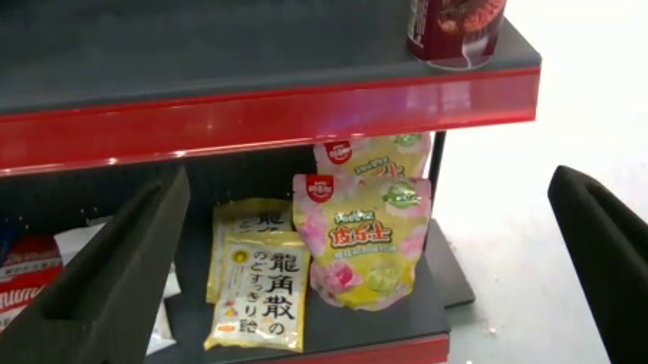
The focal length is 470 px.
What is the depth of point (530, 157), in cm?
166.0
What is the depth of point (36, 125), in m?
0.319
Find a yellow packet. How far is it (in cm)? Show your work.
Position in the image: (260, 305)
Opposite edges: (223, 289), (305, 293)
Size in the image = √((305 − 223)² + (293 − 289)²) = 82 px
True size ≈ 12.0 cm
Distance = focal length × true size / size in the image = 470 × 12.0 / 82 = 68.8 cm
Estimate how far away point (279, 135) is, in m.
0.347
